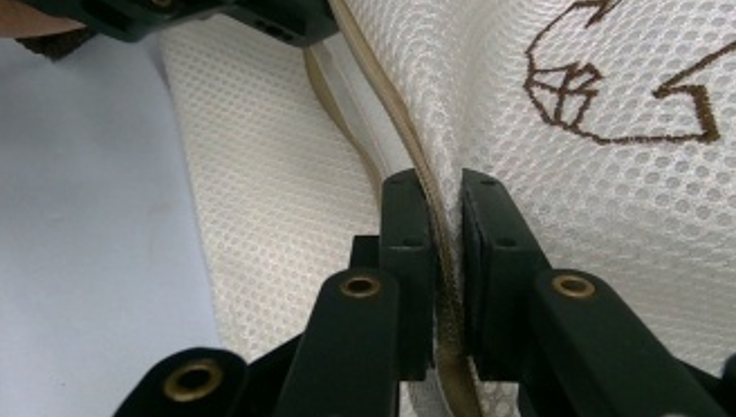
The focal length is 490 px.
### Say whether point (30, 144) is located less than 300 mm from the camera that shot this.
yes

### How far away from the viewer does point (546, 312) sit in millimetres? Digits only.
68

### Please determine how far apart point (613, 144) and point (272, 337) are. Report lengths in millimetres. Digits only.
138

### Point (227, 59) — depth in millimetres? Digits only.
213

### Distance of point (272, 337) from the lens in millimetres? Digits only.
180

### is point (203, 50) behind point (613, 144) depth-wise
yes

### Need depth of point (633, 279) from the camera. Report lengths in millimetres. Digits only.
150

